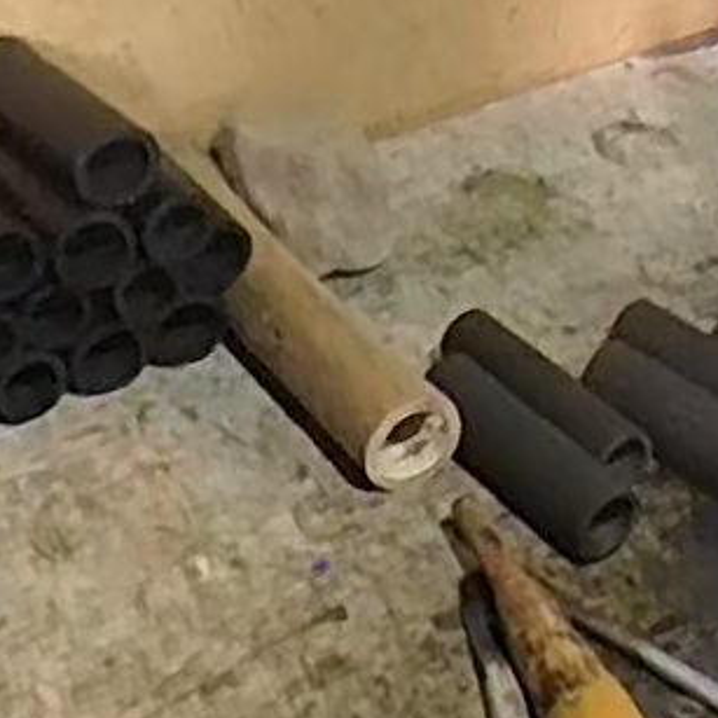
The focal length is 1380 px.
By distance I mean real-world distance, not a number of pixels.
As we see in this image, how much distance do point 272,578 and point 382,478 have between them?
109mm

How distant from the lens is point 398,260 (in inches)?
46.13

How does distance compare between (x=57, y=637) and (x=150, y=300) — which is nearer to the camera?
(x=57, y=637)

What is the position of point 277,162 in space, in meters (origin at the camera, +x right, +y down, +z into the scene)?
(-0.065, -0.158, 1.125)

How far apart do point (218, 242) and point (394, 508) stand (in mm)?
228

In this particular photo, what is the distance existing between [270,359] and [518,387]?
0.174 metres

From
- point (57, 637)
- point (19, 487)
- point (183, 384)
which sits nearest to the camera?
point (57, 637)

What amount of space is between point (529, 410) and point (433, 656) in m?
0.198

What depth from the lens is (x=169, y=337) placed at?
103.2cm

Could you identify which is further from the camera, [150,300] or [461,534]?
[150,300]

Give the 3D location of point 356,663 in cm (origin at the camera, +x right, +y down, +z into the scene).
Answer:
(0.0, 17.1, 79.4)

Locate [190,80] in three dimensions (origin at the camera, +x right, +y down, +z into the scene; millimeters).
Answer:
(-136, -229, 1158)

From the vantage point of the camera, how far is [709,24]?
1.580m

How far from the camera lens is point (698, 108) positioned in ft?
4.717

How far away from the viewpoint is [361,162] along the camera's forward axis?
1136 mm

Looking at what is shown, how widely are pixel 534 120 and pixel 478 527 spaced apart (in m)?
0.652

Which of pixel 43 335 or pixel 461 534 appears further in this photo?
pixel 43 335

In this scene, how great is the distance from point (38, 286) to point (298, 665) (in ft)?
1.000

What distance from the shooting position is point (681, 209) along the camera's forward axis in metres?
1.254

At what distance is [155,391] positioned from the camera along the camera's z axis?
1.012m

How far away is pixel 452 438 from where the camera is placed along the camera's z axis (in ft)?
3.047

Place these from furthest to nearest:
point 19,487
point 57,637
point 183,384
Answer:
1. point 183,384
2. point 19,487
3. point 57,637

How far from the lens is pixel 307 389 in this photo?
0.947 m
